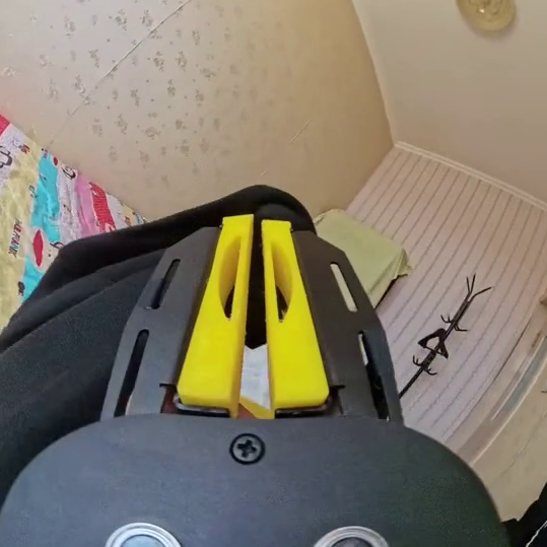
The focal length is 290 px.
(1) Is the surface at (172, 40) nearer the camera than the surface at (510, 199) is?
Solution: yes
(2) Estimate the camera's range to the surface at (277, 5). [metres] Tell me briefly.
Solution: It's 1.21 meters away.
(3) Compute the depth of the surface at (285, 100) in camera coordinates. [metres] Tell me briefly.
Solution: About 1.65 meters.
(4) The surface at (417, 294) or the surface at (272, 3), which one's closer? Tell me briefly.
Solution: Looks like the surface at (272, 3).
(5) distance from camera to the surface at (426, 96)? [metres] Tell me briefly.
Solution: Maybe 1.94 meters.
